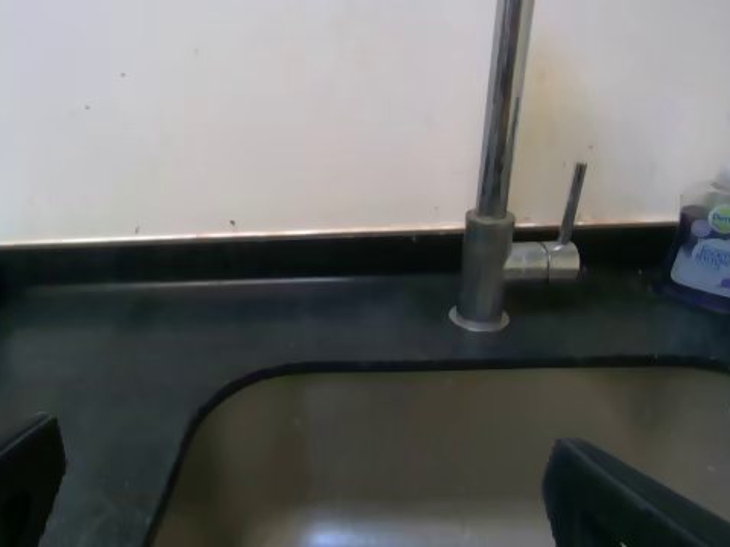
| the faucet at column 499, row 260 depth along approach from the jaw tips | 274mm |
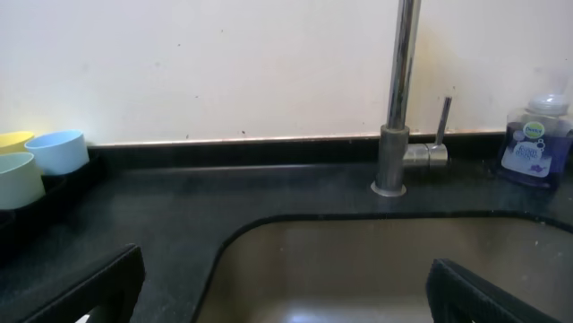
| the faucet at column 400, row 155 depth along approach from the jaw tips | 274mm |
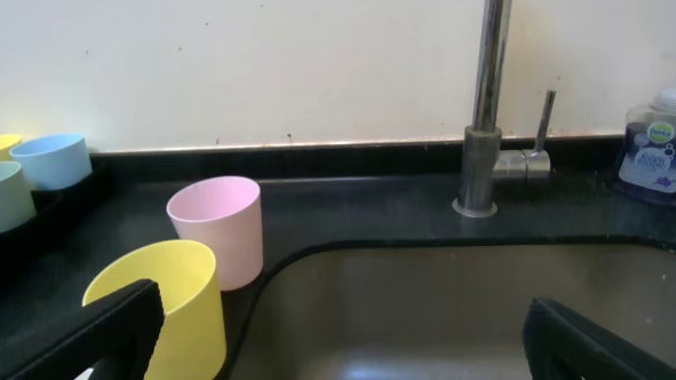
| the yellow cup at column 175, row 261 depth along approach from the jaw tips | 131mm |
